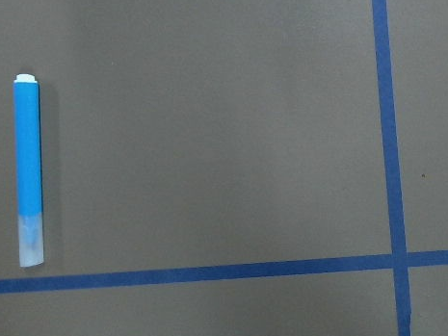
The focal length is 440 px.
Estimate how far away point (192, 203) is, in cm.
31.5
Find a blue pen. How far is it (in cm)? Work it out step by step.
Location: (25, 85)
Edges: (25, 74), (32, 264)
Apparent span = √((32 − 25)² + (264 − 74)²) = 190 px
Actual span ≈ 13.3 cm
Distance = focal length × actual span / apparent span = 440 × 13.3 / 190 = 30.8 cm
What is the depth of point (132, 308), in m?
0.314
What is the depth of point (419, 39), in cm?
31.2
